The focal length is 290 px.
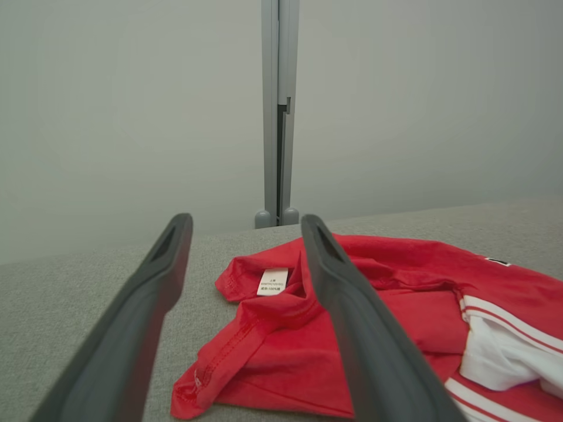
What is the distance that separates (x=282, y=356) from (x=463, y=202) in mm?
819

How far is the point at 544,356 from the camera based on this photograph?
0.20 meters

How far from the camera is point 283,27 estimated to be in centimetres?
52.3

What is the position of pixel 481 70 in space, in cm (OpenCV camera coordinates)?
(44.5, -31.4, 65.1)

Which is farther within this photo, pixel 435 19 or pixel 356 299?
pixel 435 19

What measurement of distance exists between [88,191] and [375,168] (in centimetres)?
66.4

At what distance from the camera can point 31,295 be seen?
296 millimetres

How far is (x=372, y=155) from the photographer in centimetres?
69.8

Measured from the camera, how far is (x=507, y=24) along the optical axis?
0.61 meters

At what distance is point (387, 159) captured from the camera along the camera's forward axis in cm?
71.2

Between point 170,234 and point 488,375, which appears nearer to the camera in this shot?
point 170,234

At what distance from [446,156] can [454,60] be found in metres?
0.23

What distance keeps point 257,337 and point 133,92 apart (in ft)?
1.69

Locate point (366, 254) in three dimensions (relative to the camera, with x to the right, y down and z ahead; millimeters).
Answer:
(83, 43, 293)

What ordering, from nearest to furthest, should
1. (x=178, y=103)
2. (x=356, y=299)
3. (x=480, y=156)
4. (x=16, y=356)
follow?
(x=356, y=299) → (x=16, y=356) → (x=178, y=103) → (x=480, y=156)

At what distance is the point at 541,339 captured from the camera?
21.6cm

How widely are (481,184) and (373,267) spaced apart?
28.12 inches

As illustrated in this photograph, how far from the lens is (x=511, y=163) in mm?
800

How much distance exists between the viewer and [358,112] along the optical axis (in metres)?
0.64

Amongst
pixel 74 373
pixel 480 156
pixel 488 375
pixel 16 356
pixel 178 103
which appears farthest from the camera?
pixel 480 156

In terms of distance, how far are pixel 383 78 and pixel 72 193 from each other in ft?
2.33

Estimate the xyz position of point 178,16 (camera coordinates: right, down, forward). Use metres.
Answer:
(-0.181, -0.345, 0.473)

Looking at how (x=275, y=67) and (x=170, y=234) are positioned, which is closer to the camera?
(x=170, y=234)
